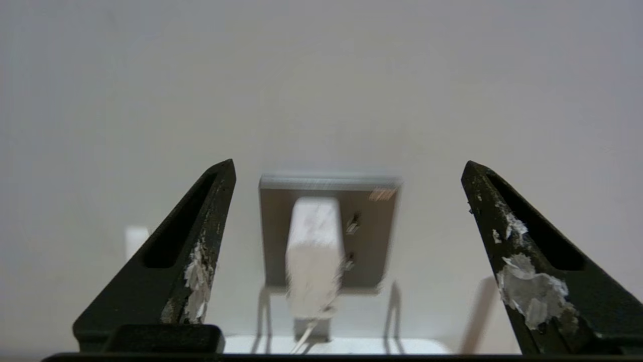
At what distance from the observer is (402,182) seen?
21.6 cm

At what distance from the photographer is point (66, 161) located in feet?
0.68

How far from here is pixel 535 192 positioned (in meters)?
0.22

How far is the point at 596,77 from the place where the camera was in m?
0.19

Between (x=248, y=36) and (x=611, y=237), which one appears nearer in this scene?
(x=248, y=36)

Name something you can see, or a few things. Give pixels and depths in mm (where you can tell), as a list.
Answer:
- wall socket [371,236]: 224 mm
- adapter [314,251]

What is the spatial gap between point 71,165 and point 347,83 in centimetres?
18.3

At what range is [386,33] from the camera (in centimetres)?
18.1

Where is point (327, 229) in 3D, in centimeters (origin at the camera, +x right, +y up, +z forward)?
(0.3, -2.6, 19.2)

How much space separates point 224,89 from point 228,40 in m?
0.03

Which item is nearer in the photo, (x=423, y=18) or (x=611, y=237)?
(x=423, y=18)

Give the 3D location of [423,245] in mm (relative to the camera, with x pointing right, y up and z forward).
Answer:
(74, -43, 238)

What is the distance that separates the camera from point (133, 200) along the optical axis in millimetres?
220

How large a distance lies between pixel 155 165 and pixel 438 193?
0.18m

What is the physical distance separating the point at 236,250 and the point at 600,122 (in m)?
0.26

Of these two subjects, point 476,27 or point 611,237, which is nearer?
point 476,27

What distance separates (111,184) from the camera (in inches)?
8.46

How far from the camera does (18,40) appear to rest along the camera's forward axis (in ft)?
0.58
